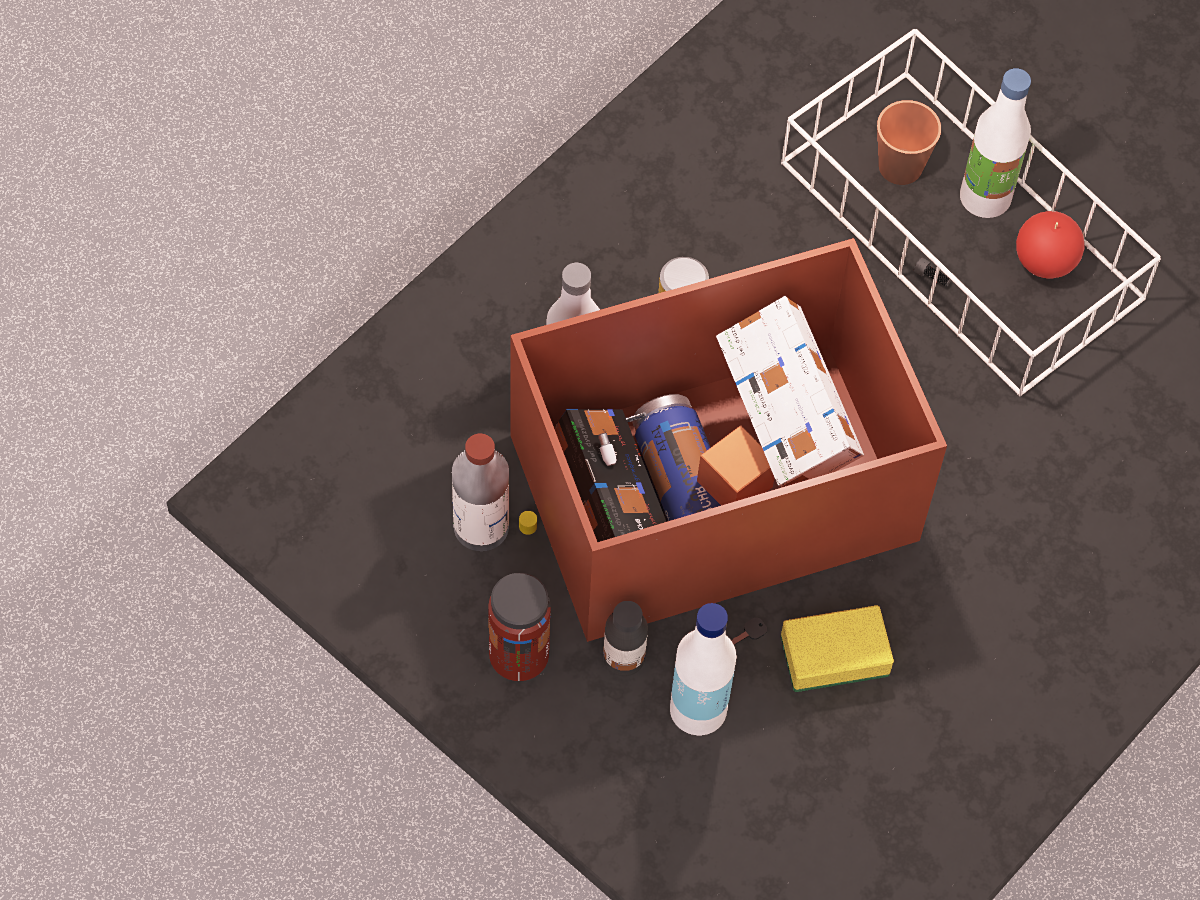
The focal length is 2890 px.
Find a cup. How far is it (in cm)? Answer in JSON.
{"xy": [906, 140], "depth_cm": 334.4}
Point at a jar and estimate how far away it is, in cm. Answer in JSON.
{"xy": [674, 454], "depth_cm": 308.2}
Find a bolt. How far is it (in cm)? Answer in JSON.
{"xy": [930, 271], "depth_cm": 326.8}
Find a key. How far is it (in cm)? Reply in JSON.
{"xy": [752, 630], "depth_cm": 306.5}
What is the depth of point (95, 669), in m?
3.988
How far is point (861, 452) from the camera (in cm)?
297.8
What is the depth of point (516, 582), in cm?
292.7
